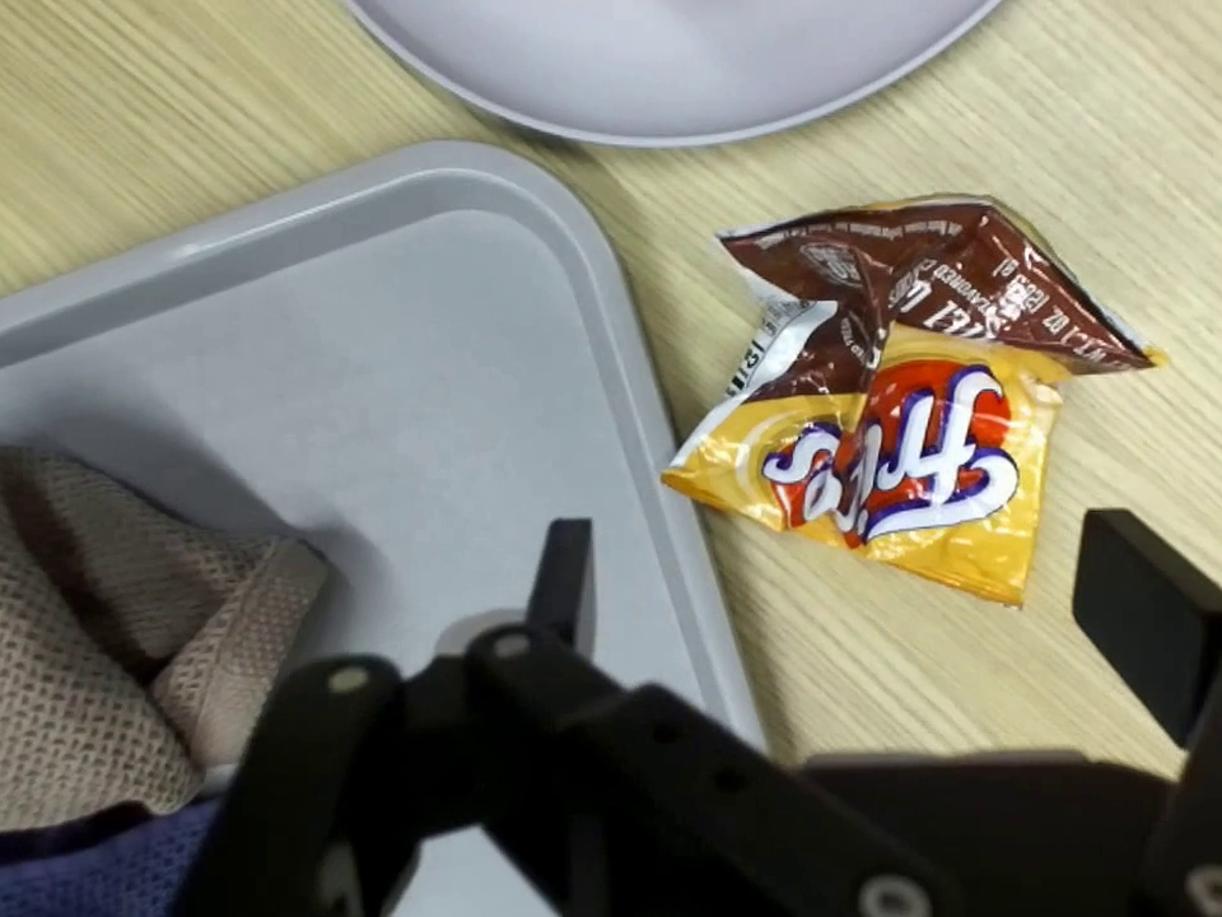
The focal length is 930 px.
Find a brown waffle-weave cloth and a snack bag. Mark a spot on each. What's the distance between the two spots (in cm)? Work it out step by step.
Brown waffle-weave cloth: at (69, 628), depth ≈ 28.0 cm
Snack bag: at (872, 443), depth ≈ 26.9 cm
Difference across the image ≈ 24.6 cm
Depth difference = 28.0 − 26.9 = 1.1 cm
Total distance = √(difference across the image² + depth difference²) = √(24.6² + 1.1²) = 24.6 cm
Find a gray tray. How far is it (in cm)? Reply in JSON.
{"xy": [345, 367], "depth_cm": 31.7}
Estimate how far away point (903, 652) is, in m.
0.307
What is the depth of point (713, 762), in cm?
8.4
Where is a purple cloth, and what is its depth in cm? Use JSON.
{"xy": [97, 867], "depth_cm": 32.4}
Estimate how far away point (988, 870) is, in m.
0.079
